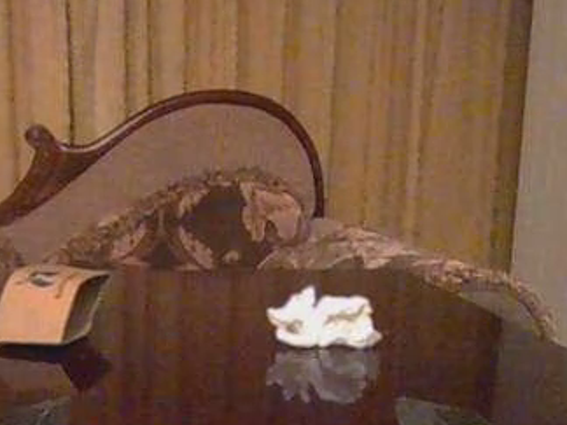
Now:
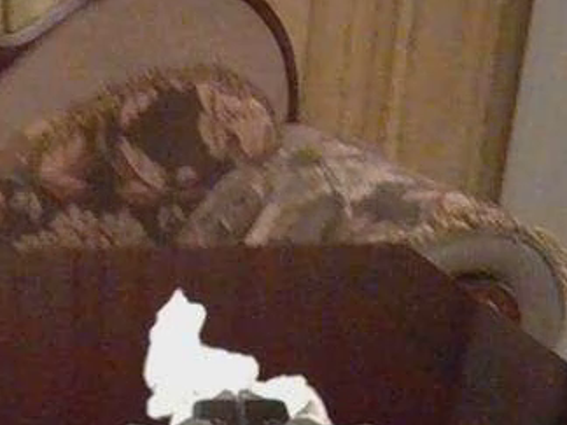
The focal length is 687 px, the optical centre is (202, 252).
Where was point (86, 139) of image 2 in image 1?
[149, 228]
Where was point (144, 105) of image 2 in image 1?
[196, 200]
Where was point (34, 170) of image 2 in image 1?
[105, 253]
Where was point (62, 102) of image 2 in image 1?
[127, 200]
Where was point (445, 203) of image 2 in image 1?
[445, 267]
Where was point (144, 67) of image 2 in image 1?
[195, 170]
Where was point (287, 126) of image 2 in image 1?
[315, 219]
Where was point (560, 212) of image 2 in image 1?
[561, 292]
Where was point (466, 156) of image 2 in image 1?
[477, 249]
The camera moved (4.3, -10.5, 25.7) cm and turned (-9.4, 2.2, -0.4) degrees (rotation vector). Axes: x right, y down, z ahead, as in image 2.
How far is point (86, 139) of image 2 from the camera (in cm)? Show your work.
Same point in image 1: (149, 228)
Lens distortion: small
With the camera's turn undone = (149, 228) rotated by (9.4, -2.2, 0.4) degrees = (122, 113)
Parallax in x = 122 - 86 = 36 px
Pixels from centre = 122 - 202 = -80 px
Depth = (focal length · move right - pixels from centre · move ahead) / parallax = (687 · 4.3 - (-80) · 25.7) / 36 = (2954.1 - (-2056)) / 36 = 5010.1 / 36 = 139.2 cm
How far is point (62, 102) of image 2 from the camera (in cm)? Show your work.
Same point in image 1: (127, 200)
Lens distortion: small
With the camera's turn undone = (127, 200) rotated by (9.4, -2.2, 0.4) degrees = (99, 83)
Parallax in x = 99 - 62 = 37 px
Pixels from centre = 99 - 202 = -103 px
Depth = (focal length · move right - pixels from centre · move ahead) / parallax = (687 · 4.3 - (-103) · 25.7) / 37 = (2954.1 - (-2647.1)) / 37 = 5601.2 / 37 = 151.4 cm
